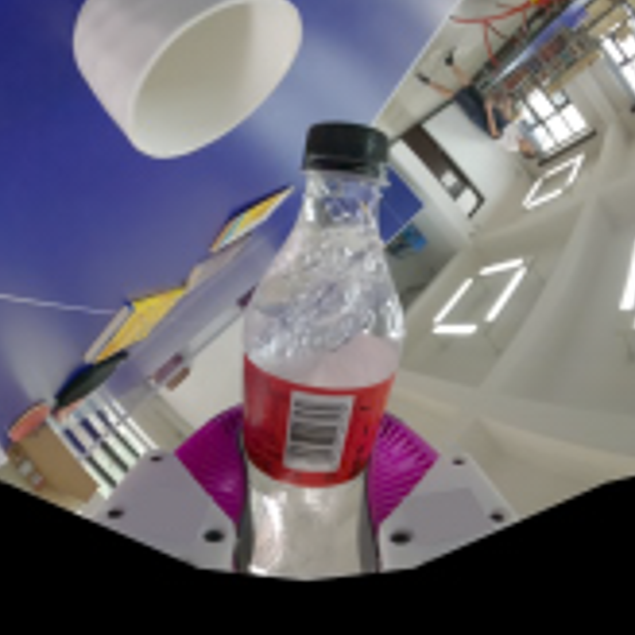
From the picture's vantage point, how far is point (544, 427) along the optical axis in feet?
6.792

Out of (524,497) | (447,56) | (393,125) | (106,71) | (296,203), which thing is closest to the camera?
(106,71)

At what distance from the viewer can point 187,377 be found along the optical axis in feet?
20.133

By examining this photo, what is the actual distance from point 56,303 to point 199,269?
46.9 centimetres

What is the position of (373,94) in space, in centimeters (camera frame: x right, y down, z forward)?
(12.3, -45.8, 58.9)

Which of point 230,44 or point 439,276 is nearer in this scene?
point 230,44

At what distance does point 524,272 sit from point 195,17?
5963mm

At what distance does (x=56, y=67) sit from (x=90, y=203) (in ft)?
0.531

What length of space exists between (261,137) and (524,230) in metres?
7.139

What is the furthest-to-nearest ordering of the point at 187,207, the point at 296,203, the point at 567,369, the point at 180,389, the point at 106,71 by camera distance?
the point at 180,389
the point at 567,369
the point at 296,203
the point at 187,207
the point at 106,71

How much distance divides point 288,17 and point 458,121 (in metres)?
9.866

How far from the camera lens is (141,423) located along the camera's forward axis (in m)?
5.404

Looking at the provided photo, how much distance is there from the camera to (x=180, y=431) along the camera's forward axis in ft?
19.948

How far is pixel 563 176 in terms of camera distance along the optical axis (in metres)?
6.065

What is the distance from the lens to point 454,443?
9.653ft

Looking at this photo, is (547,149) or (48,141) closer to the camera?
(48,141)

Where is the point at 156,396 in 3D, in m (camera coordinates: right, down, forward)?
(-3.117, 1.644, 6.019)

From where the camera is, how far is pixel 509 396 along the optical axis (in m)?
2.727

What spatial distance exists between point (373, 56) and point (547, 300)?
417.0 cm

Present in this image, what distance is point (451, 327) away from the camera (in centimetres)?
545.8

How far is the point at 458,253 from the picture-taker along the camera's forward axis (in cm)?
750.2

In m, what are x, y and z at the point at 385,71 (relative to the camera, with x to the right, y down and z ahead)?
(0.133, -0.453, 0.501)

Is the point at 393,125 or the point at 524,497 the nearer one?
the point at 524,497
